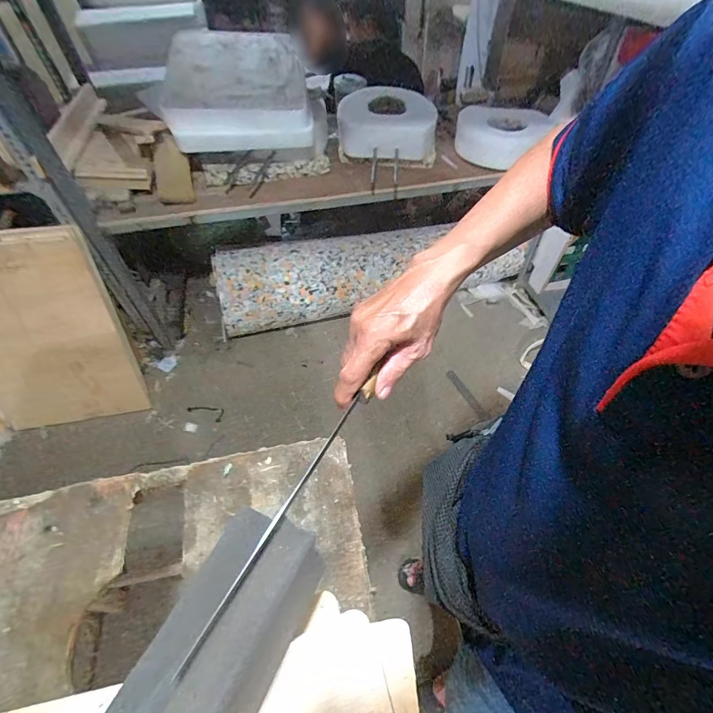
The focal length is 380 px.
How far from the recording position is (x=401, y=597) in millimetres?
1115

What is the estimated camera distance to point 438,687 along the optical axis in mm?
936

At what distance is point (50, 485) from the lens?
1.462 m

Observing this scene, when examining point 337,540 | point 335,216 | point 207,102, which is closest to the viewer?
point 337,540

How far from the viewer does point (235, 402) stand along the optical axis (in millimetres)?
1602

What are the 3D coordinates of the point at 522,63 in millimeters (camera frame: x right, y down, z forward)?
(870, -1511, 1995)

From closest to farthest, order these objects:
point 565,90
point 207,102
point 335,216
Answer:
point 207,102
point 565,90
point 335,216

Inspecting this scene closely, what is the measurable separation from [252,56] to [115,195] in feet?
2.162

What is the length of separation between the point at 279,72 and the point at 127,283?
107.6 centimetres

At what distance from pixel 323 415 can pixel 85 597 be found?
41.52 inches

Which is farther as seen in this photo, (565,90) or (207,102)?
(565,90)

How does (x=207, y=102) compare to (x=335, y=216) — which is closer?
(x=207, y=102)

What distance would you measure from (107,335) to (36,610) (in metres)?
1.138

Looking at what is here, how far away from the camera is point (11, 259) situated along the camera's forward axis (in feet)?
4.146

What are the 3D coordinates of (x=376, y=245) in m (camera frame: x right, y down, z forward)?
(0.102, -0.520, 1.819)

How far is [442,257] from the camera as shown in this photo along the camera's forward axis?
1.156ft

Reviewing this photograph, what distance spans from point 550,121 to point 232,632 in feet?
6.504

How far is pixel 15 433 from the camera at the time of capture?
151.5cm

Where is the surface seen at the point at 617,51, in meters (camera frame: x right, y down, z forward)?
(0.873, -1.010, 1.263)

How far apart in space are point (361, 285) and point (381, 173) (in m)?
0.462

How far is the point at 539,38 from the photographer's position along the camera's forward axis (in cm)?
194.7

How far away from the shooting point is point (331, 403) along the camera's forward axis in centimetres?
158.0

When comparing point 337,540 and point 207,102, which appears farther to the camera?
point 207,102
